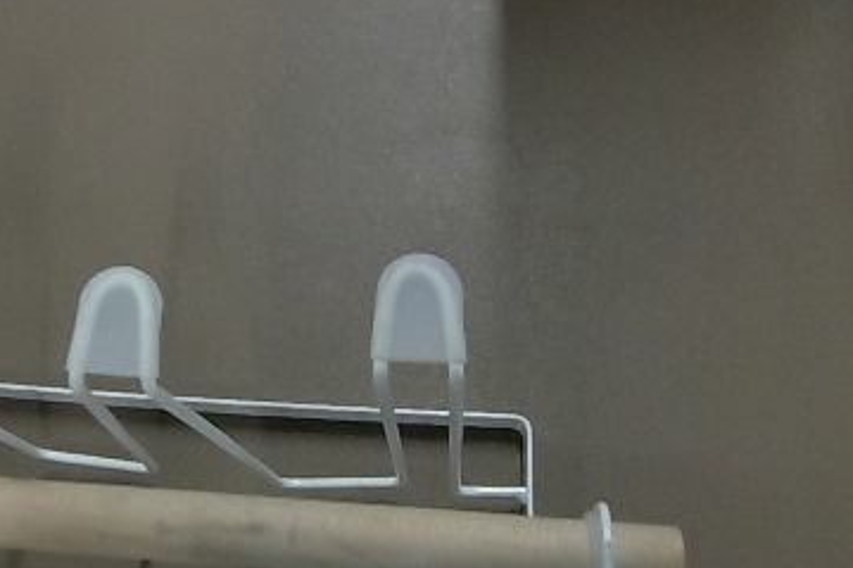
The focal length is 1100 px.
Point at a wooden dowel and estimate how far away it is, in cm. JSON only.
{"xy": [91, 519], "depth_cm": 21.1}
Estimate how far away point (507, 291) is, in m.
0.410
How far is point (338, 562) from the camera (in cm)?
20.7
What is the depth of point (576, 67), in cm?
44.5
